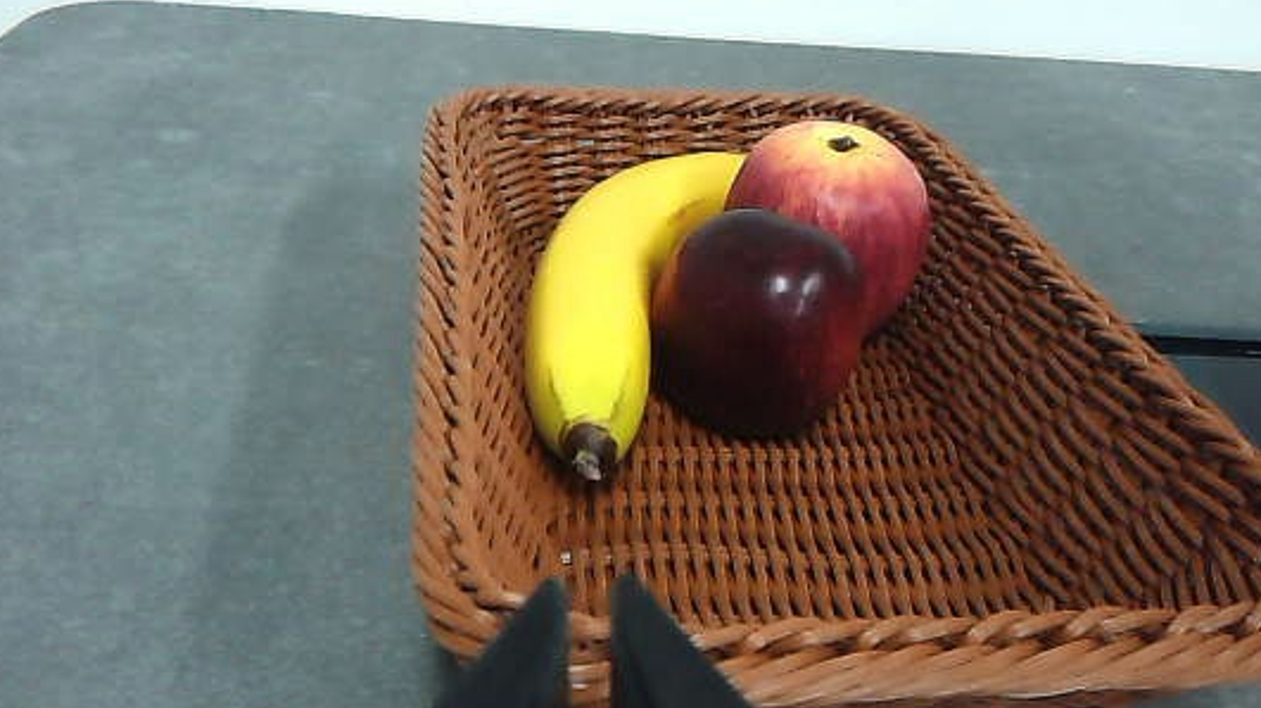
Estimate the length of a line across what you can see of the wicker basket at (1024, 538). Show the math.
True size ≈ 19.2 cm
Edge pixels: (419, 418), (1224, 418)
Size in the image = 1224 - 419 = 805 px
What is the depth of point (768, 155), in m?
0.36
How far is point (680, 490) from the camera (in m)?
0.31
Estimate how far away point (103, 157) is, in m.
0.50
